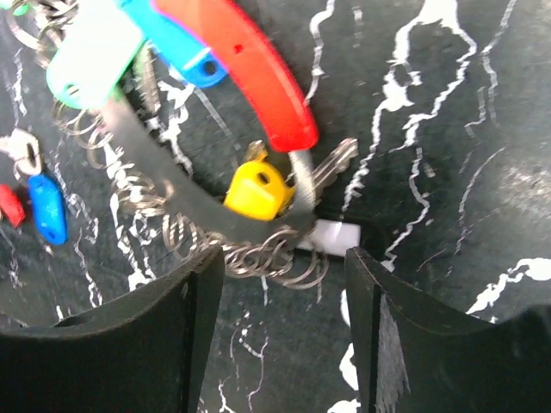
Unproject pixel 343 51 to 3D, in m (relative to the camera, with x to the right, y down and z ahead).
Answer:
(0.023, -0.053, 0.126)

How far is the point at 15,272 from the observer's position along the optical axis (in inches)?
11.25

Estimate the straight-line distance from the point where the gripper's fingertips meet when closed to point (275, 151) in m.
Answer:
0.042

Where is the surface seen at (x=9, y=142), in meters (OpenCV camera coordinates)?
(-0.151, -0.036, 0.222)

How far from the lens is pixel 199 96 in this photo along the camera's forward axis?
158 millimetres

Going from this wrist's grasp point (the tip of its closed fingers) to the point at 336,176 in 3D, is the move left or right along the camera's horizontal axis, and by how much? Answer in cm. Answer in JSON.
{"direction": "right", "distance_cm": 2.1}

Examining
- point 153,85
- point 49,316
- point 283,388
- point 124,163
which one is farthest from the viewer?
point 49,316

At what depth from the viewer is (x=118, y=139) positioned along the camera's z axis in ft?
0.600

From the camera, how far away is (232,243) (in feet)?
0.562

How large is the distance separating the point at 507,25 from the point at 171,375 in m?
0.130

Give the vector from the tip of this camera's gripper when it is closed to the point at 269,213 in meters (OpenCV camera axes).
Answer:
(-0.005, -0.016, 0.004)

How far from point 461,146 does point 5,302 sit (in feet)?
1.160

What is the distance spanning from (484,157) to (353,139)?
45 millimetres

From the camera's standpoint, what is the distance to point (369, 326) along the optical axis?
0.091 m

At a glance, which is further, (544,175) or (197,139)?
(197,139)

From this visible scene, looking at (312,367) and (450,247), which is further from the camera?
(312,367)

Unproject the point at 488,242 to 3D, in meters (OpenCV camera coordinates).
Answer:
(0.078, 0.013, 0.130)

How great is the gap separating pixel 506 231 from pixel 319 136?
7.6 cm

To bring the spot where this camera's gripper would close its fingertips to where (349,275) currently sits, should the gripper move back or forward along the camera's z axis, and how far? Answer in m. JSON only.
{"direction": "back", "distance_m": 0.022}

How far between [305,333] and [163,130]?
12.0cm

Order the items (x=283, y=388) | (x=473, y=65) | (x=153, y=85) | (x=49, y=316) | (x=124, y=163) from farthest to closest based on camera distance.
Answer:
1. (x=49, y=316)
2. (x=283, y=388)
3. (x=124, y=163)
4. (x=153, y=85)
5. (x=473, y=65)

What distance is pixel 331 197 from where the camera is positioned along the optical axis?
15.1 cm

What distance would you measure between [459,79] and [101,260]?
0.711ft

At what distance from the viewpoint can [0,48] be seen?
7.71 inches

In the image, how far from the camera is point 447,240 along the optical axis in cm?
13.7

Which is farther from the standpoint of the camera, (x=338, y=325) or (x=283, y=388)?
(x=283, y=388)

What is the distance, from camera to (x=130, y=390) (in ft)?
0.214
